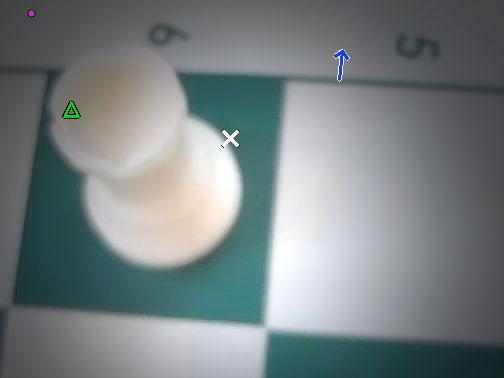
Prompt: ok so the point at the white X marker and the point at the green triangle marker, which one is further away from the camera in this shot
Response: the point at the white X marker

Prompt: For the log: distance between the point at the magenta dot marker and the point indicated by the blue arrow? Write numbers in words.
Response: five centimetres

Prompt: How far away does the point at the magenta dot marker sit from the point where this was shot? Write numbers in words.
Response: sixteen centimetres

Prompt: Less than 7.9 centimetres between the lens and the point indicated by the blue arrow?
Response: no

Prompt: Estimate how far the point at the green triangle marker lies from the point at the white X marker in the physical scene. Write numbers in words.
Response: four centimetres

